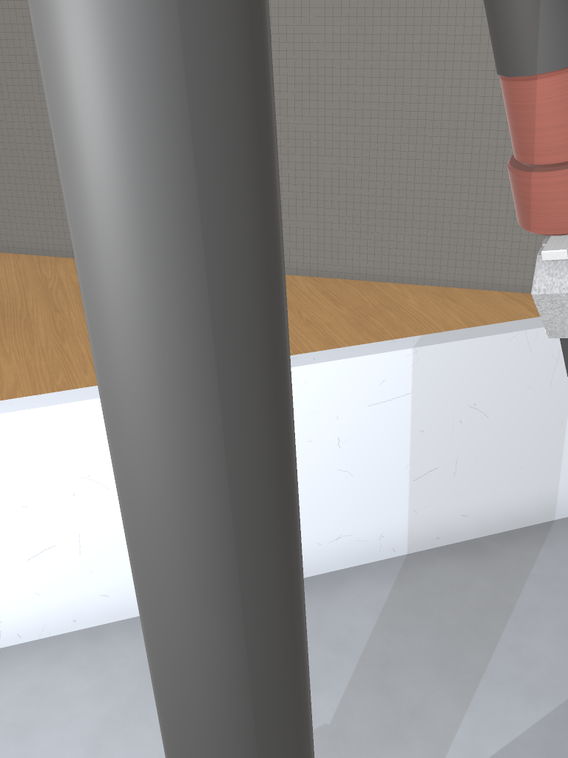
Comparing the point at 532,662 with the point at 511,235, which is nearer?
the point at 532,662

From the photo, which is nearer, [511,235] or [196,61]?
[196,61]

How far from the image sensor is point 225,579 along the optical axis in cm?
27.2

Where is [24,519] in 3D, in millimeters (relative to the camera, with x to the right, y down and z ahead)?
(-184, 100, 624)

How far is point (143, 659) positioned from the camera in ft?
2.131

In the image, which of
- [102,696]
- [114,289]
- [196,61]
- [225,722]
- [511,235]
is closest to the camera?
[196,61]

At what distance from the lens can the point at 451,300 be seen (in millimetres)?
3276

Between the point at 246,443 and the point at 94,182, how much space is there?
0.085m

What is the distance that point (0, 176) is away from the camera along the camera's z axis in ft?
12.229

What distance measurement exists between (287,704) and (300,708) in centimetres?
1.3

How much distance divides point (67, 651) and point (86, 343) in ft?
7.831

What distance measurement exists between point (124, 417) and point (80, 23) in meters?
0.105

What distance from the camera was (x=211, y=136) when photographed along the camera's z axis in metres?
0.210

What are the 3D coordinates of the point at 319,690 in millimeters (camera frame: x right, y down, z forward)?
(25, 219, 620)

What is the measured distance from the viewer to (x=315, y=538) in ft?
2.352

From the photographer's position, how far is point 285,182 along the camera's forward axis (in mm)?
3397

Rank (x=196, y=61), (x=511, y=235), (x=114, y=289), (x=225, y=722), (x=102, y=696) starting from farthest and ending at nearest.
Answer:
(x=511, y=235)
(x=102, y=696)
(x=225, y=722)
(x=114, y=289)
(x=196, y=61)

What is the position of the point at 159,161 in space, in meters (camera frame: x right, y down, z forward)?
(-0.030, -0.052, 0.209)

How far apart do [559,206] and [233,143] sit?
312 millimetres

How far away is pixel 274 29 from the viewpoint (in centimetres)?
316.4

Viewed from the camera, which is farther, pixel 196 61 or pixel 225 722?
pixel 225 722

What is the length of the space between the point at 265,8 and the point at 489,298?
10.402 ft

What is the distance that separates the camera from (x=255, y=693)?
0.979 ft
